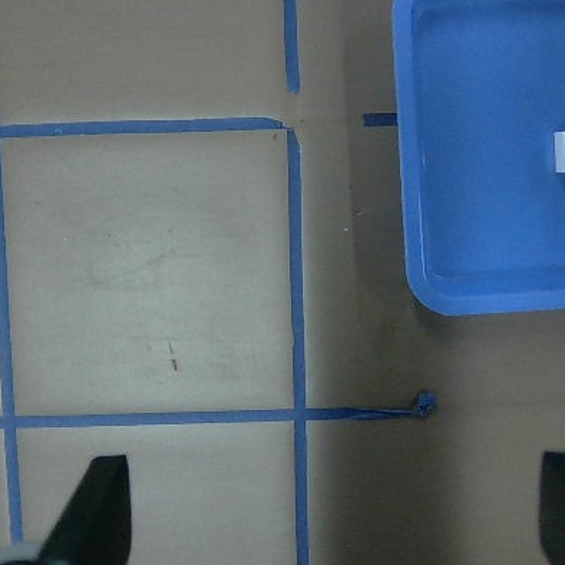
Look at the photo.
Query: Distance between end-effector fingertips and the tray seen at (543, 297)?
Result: 40.5 cm
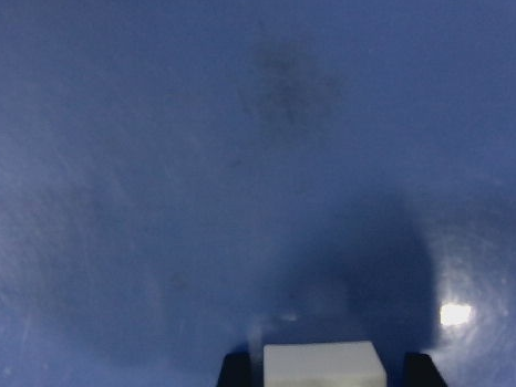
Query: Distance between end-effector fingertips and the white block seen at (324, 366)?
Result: 2.3 cm
